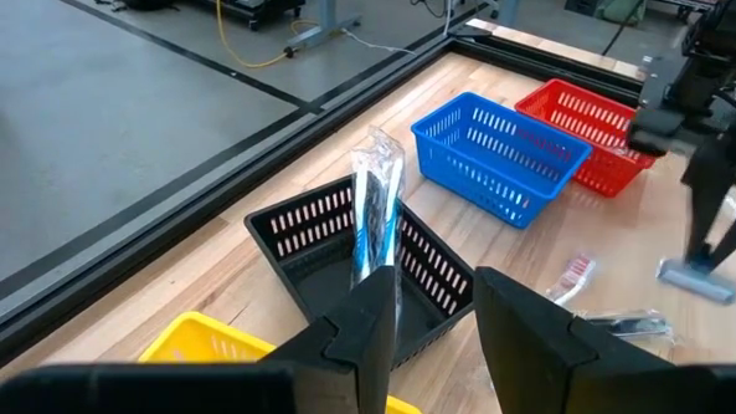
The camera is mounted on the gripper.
Q: If one arm comes in from the left edge of the photo and another from the right, which arm is farther from the yellow basket at (196, 340), left or right?
[a] left
[b] right
A: [b] right
Q: Which of the image's two halves, right or left, should you print if you want the part of the yellow basket at (196, 340) out of the print?
[a] left
[b] right
A: [b] right
